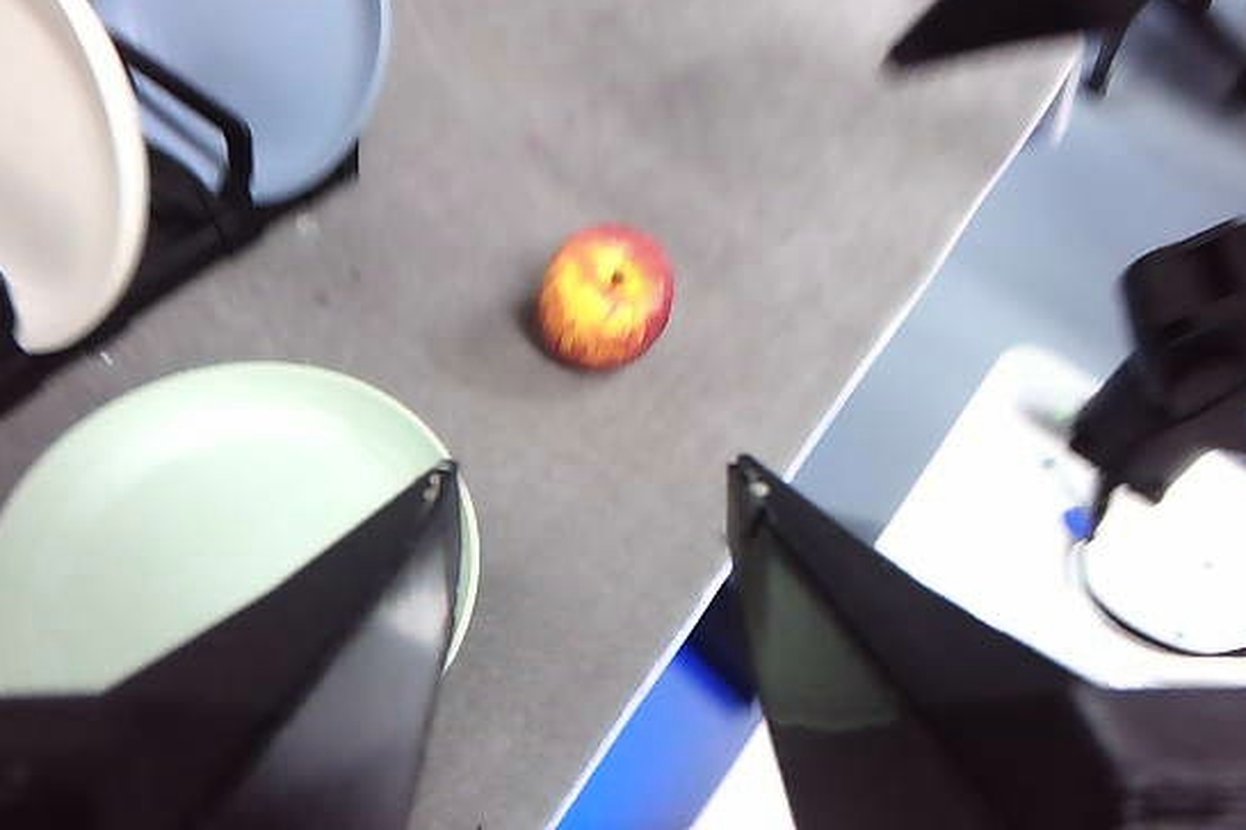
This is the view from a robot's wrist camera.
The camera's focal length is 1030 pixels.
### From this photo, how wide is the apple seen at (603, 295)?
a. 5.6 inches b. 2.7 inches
b.

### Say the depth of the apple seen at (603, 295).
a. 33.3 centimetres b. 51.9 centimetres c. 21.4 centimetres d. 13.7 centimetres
b.

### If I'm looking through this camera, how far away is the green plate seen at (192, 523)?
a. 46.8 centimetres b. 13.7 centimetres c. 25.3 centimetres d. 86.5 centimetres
a.

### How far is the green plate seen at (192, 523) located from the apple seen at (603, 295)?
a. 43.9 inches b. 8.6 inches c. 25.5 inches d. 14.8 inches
b.

